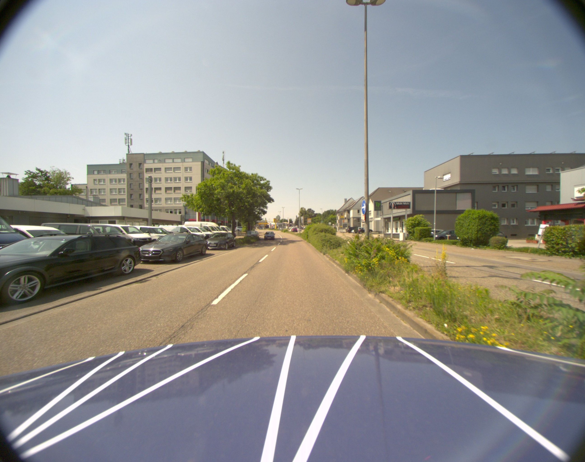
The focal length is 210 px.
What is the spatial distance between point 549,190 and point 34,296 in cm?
5756

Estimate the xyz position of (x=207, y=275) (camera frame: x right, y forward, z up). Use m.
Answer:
(-3.41, 8.09, -1.66)

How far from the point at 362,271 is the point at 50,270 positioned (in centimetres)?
798

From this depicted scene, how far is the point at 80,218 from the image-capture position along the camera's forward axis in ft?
82.9

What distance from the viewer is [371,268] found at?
5.09 meters

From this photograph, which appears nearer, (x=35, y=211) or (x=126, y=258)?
(x=126, y=258)

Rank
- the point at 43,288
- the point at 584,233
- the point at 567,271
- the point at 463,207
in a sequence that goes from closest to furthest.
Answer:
the point at 43,288 → the point at 567,271 → the point at 584,233 → the point at 463,207

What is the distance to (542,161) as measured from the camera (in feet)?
112

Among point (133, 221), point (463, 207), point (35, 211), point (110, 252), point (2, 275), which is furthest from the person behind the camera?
point (463, 207)

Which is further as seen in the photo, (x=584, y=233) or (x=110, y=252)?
(x=584, y=233)

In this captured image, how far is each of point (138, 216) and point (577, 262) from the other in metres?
38.2

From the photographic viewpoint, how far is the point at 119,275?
715cm

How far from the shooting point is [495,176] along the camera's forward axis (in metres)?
34.6

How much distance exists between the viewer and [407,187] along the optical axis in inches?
2227

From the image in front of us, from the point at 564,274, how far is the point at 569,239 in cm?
407

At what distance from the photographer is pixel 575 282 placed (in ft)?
22.2

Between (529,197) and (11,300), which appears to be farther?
(529,197)

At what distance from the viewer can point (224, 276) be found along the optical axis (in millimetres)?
7835

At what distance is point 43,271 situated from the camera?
5.02 meters

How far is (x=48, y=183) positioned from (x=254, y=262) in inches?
2689

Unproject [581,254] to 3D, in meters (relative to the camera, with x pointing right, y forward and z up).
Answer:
(14.44, 10.33, -1.07)

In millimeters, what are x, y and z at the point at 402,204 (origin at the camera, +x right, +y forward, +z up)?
(16746, 31435, 4353)

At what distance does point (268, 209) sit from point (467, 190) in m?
31.6
